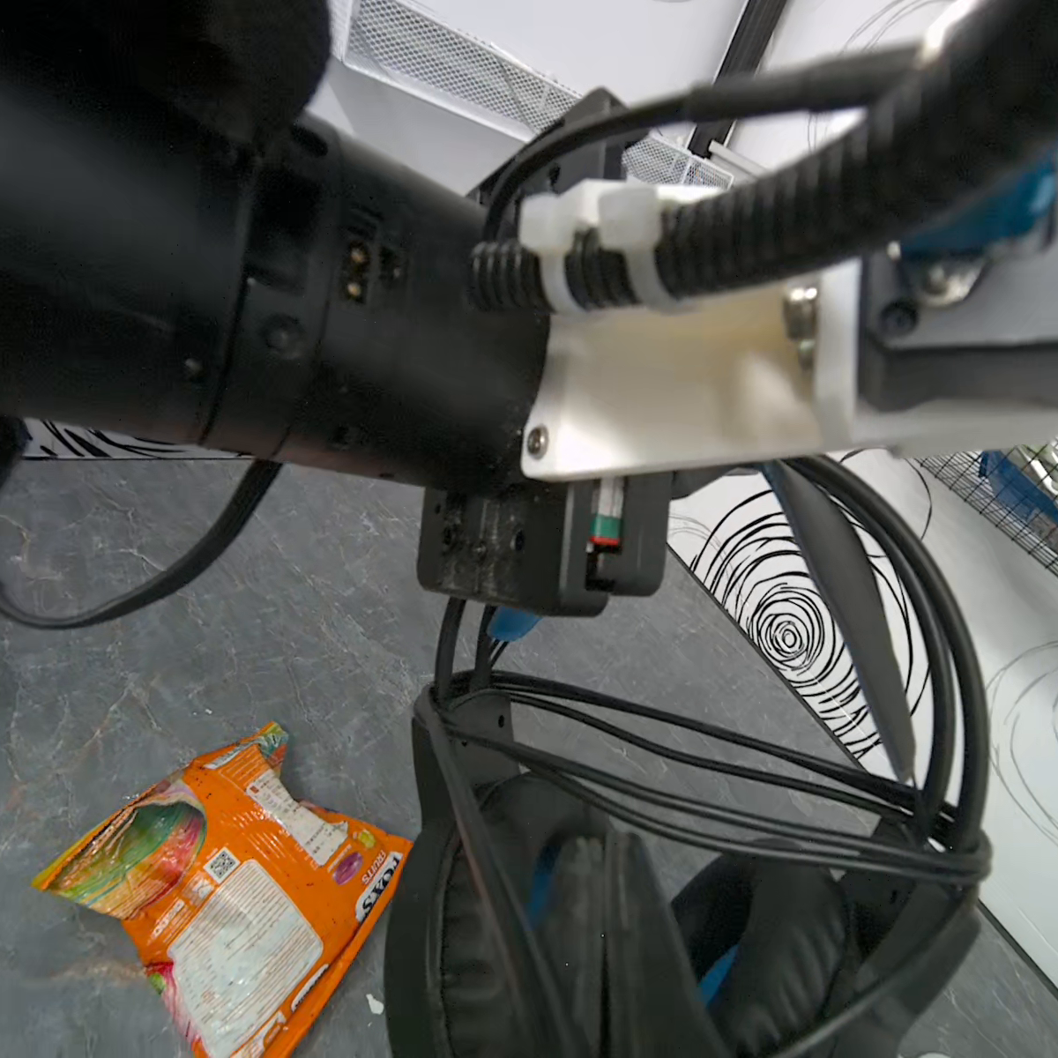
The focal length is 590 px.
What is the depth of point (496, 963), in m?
0.070
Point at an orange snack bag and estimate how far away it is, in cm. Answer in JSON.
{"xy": [244, 883], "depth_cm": 30.1}
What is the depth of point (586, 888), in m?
0.079
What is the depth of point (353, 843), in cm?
34.0
